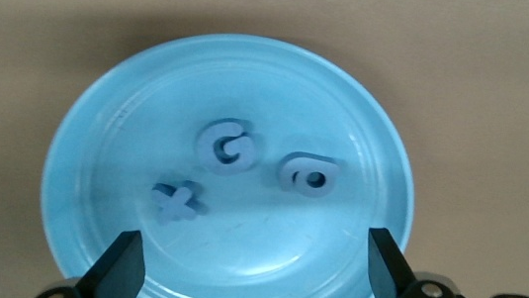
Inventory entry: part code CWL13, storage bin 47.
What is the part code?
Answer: The part code is CWL13.
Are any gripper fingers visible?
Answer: Yes, two black ones.
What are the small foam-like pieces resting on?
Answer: Plate
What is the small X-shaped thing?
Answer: It looks like a blue letter X or a multiplication sign.
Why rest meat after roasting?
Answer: Resting lets the juices settle back through the meat, so it stays moist when cut.
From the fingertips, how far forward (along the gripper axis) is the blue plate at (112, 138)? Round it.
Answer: 5 cm
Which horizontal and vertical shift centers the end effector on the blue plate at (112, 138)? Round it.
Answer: left by 8 cm, then up by 3 cm
